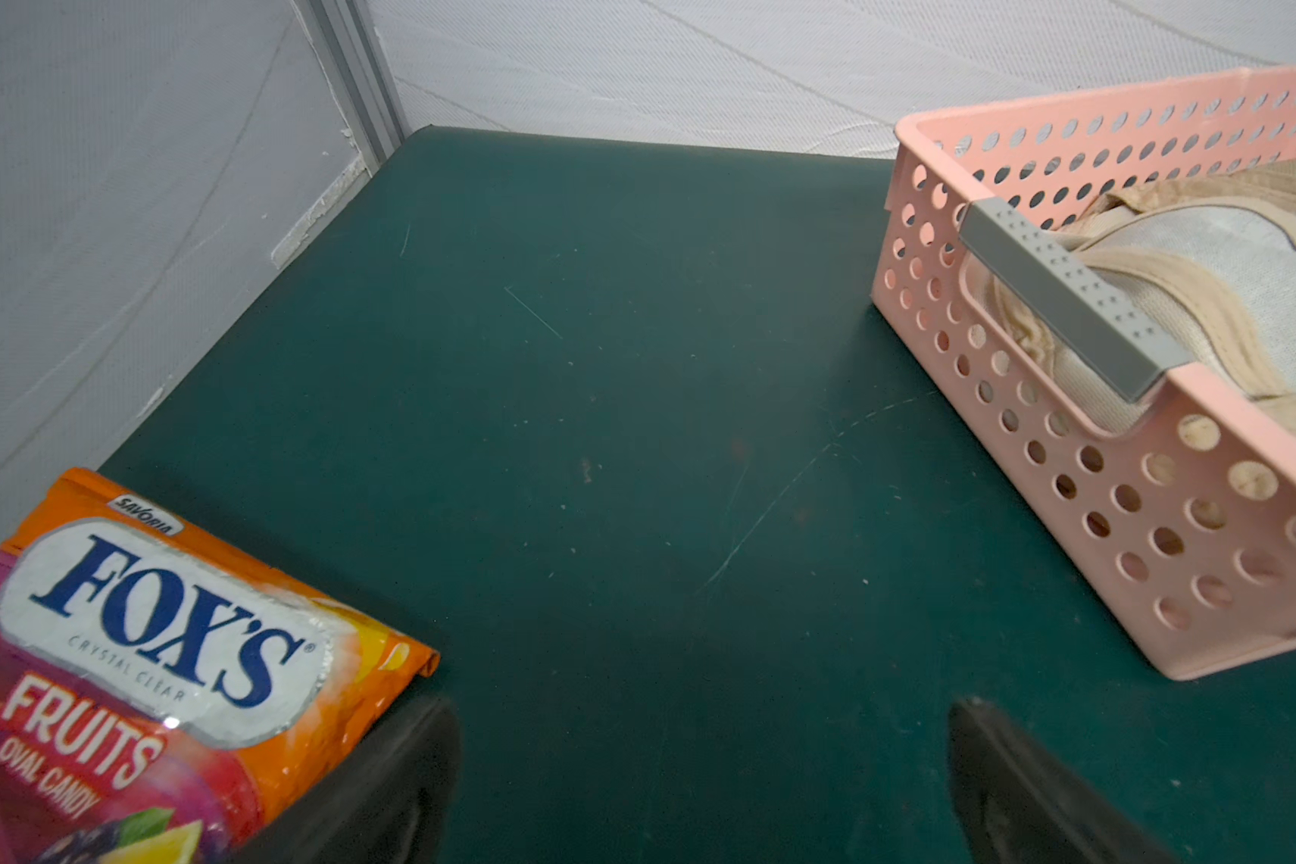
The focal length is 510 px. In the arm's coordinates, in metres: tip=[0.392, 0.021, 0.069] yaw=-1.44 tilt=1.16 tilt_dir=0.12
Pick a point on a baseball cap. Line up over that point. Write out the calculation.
Baseball cap: at (1272, 315)
Spot straight below the gripper: (697, 783)
Error right in the image ≈ 0.198 m
Error up in the image ≈ 0.120 m
Image right, in the arm's axes = (cos(yaw), sin(yaw)) = (cos(-1.44), sin(-1.44)) = (0.130, -0.991)
Image up, in the arm's axes = (-sin(yaw), cos(yaw)) = (0.991, 0.130)
Move = error right × image right + error up × image up = 0.198 × (0.130, -0.991) + 0.120 × (0.991, 0.130) = (0.145, -0.181) m
New position = tip + move = (0.392, 0.021) + (0.145, -0.181) = (0.537, -0.160) m
Length of the move = √(0.145² + (-0.181)²) = 0.232 m
Already lined up (within 0.02 m)? 0.232 ≥ 0.02, so no
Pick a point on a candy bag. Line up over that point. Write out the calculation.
Candy bag: at (138, 669)
Spot straight below the gripper: (697, 783)
Error right in the image ≈ -0.152 m
Error up in the image ≈ 0.023 m
Image right, in the arm's axes = (cos(yaw), sin(yaw)) = (cos(-1.44), sin(-1.44)) = (0.130, -0.991)
Image up, in the arm's axes = (-sin(yaw), cos(yaw)) = (0.991, 0.130)
Move = error right × image right + error up × image up = -0.152 × (0.130, -0.991) + 0.023 × (0.991, 0.130) = (0.003, 0.154) m
New position = tip + move = (0.392, 0.021) + (0.003, 0.154) = (0.395, 0.175) m
Length of the move = √(0.003² + 0.154²) = 0.154 m
Already lined up (within 0.02 m)? 0.154 ≥ 0.02, so no
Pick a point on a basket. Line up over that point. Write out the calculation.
Basket: at (1209, 534)
Spot straight below the gripper: (697, 783)
Error right in the image ≈ 0.132 m
Error up in the image ≈ 0.043 m
Image right, in the arm's axes = (cos(yaw), sin(yaw)) = (cos(-1.44), sin(-1.44)) = (0.130, -0.991)
Image up, in the arm's axes = (-sin(yaw), cos(yaw)) = (0.991, 0.130)
Move = error right × image right + error up × image up = 0.132 × (0.130, -0.991) + 0.043 × (0.991, 0.130) = (0.060, -0.125) m
New position = tip + move = (0.392, 0.021) + (0.060, -0.125) = (0.452, -0.104) m
Length of the move = √(0.060² + (-0.125)²) = 0.139 m
Already lined up (within 0.02 m)? 0.139 ≥ 0.02, so no
